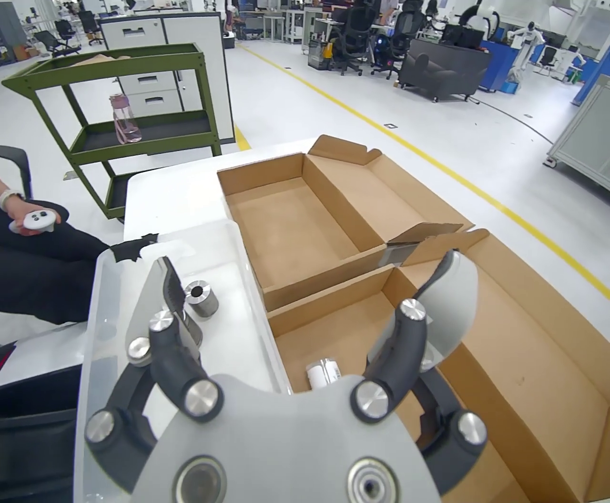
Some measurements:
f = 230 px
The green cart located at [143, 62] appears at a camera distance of 78.5 centimetres.
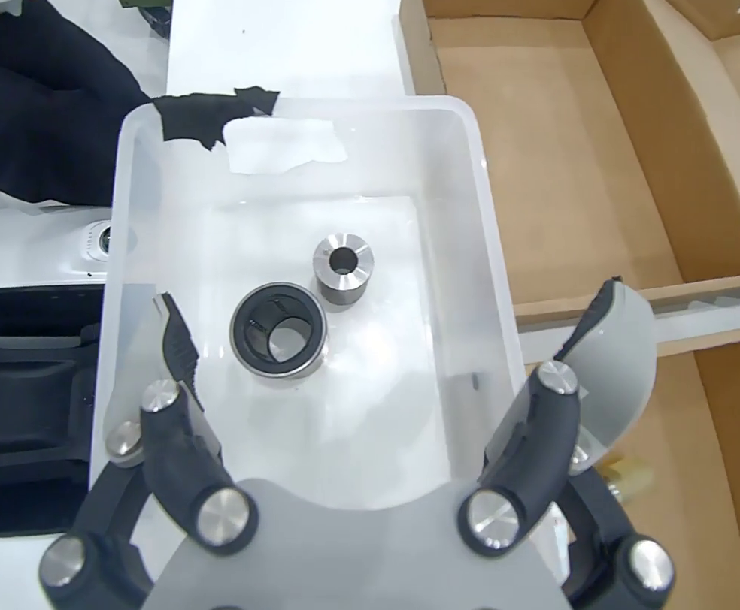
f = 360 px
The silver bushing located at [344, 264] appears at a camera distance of 22.8 centimetres.
